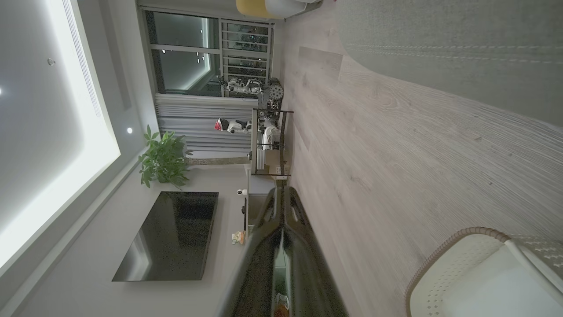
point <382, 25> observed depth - 0.32 m
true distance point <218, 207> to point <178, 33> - 2.82 m
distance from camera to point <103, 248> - 2.15 m
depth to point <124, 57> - 3.27 m
